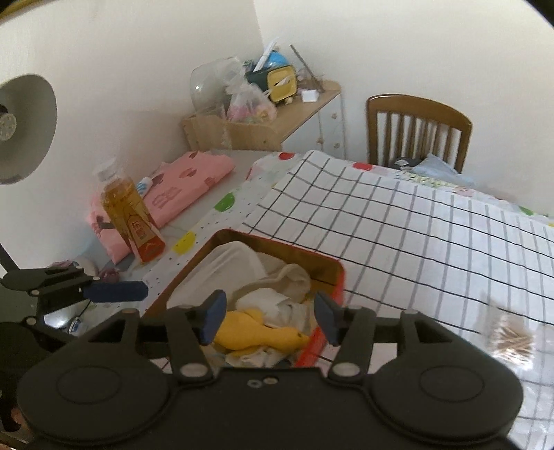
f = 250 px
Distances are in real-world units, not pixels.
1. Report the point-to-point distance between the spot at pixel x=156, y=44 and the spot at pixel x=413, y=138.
1017 mm
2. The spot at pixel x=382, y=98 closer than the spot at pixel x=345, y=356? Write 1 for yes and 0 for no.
0
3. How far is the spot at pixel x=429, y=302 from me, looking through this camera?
275 mm
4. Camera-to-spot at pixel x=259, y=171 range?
553 mm
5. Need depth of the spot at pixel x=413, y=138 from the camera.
908 mm
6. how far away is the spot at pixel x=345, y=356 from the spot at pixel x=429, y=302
282 mm
